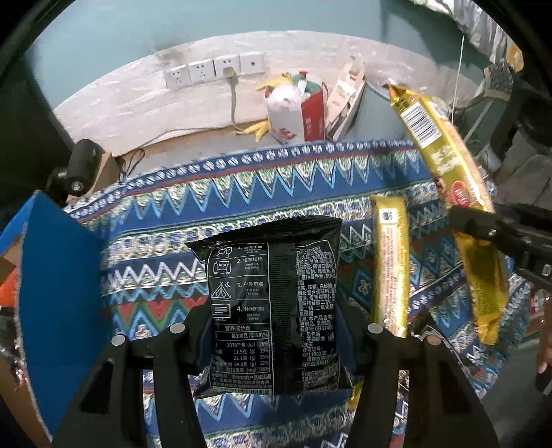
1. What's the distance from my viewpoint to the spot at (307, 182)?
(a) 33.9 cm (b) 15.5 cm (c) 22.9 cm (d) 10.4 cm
c
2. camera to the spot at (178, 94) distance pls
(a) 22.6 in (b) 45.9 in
a
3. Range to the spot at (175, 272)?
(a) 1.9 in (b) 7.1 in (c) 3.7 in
b
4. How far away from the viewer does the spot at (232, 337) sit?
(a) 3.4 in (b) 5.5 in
a
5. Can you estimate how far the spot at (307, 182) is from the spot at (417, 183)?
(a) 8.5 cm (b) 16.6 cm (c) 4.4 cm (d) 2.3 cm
b
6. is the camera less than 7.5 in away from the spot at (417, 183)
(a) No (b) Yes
a
